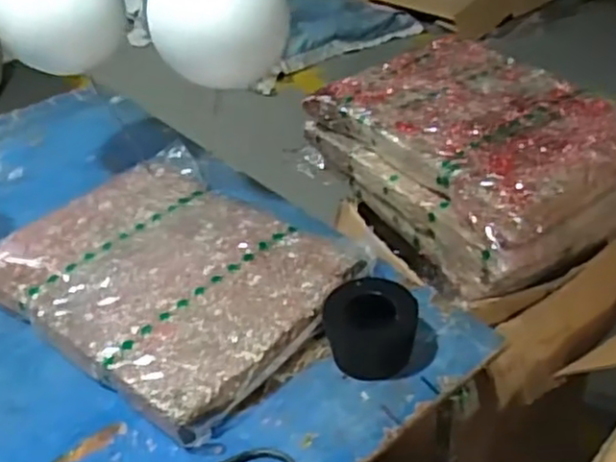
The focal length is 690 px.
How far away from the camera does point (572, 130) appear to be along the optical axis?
105.9 centimetres

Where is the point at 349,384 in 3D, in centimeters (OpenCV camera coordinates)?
(5.2, 19.3, 86.0)

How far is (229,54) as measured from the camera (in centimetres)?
102.3

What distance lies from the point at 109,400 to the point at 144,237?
286mm

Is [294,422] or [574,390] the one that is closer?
[294,422]

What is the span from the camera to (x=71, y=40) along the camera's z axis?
1.184 meters

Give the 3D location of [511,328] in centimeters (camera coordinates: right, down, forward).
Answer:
(31.2, 15.0, 103.9)

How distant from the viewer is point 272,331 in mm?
870

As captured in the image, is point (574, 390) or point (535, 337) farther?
point (574, 390)

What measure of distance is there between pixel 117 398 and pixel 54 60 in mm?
609

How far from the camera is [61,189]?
4.548 ft

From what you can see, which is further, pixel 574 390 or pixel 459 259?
pixel 574 390

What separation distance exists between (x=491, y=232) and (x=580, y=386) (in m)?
0.621

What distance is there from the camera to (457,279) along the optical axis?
1045 millimetres

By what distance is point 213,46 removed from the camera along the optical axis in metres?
1.010

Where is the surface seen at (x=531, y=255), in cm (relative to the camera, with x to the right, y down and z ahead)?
(31.4, 3.5, 95.2)

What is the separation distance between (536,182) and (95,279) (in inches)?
25.41

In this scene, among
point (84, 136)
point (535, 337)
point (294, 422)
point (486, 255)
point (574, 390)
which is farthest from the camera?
point (84, 136)

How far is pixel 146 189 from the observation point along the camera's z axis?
1.189m

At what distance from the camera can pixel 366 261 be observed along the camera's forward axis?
3.258ft

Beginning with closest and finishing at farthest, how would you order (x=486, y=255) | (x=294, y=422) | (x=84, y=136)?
(x=294, y=422) < (x=486, y=255) < (x=84, y=136)

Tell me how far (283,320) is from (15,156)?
2.784 ft

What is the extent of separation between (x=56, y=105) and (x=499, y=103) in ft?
3.536
